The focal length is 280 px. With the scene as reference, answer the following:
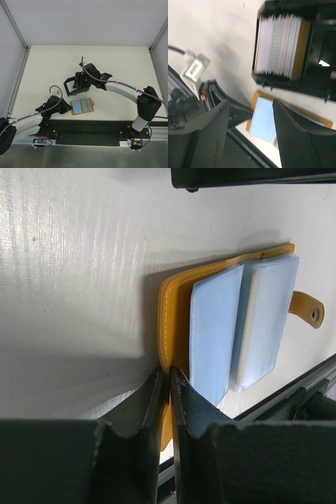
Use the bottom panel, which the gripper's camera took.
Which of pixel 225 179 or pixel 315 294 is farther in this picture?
pixel 315 294

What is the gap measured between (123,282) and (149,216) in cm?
2.8

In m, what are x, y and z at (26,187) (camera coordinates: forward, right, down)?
(0.076, -0.040, -0.041)

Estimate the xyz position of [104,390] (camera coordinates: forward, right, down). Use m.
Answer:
(0.126, -0.029, 0.025)

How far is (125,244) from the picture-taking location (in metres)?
0.106

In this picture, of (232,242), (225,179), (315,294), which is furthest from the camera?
(315,294)

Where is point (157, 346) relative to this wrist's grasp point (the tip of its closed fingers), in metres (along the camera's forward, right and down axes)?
(-0.010, -0.005, -0.014)

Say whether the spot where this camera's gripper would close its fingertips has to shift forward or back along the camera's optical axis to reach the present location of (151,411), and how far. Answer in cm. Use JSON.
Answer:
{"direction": "back", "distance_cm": 5.6}

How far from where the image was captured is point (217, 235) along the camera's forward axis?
0.142 m

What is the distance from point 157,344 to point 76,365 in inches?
1.72

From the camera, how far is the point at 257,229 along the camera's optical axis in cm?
16.6

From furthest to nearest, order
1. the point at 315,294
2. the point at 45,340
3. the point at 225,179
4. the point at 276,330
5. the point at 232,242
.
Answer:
the point at 315,294 → the point at 276,330 → the point at 232,242 → the point at 45,340 → the point at 225,179

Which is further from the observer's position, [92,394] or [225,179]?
[92,394]

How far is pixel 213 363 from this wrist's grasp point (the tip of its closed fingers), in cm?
3.1

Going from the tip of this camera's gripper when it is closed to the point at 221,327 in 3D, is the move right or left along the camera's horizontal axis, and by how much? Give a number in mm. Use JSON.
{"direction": "right", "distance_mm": 31}

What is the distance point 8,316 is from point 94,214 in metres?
0.044

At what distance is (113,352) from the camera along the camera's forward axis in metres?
0.121

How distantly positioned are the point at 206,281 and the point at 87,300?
60mm

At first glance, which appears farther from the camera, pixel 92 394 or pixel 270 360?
pixel 270 360

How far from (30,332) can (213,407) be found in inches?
2.60

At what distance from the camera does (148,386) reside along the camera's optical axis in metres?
0.116

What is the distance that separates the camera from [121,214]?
0.328 feet

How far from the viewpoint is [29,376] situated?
9.7 centimetres

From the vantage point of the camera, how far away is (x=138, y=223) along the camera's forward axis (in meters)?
0.106

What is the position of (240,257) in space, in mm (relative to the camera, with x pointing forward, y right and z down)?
(160, 43, -46)

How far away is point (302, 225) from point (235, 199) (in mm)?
94

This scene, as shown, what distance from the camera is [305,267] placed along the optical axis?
240 millimetres
